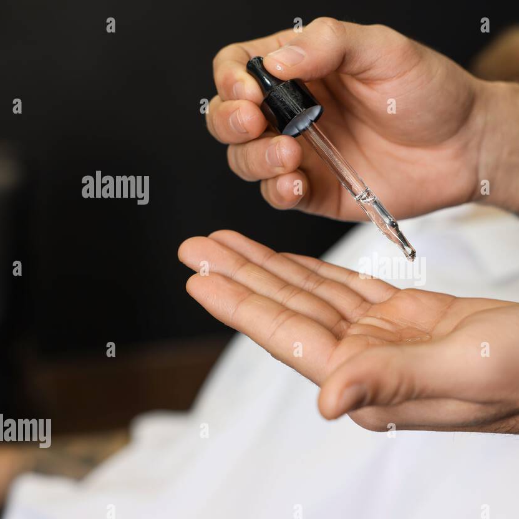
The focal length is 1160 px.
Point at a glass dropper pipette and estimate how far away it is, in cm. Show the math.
Pixel: (303, 122)
Edge pixels: (251, 59), (413, 259)
Size in pixels = √((413 − 251)² + (259 − 59)²) = 257 px
True size ≈ 10.0 cm
Distance from the camera = focal length × true size / size in pixels = 1160 × 10.0 / 257 = 45.1 cm
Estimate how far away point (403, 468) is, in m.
0.54
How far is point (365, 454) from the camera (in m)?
0.54
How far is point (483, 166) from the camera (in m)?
0.53
